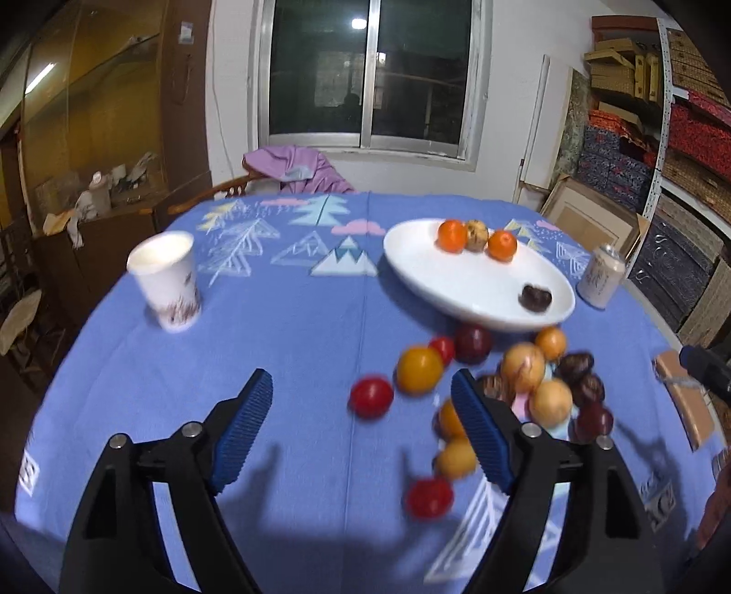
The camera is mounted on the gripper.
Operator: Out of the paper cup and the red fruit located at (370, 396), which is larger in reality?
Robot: the paper cup
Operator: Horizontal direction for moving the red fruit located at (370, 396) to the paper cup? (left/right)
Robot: left
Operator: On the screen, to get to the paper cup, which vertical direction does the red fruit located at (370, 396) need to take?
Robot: up
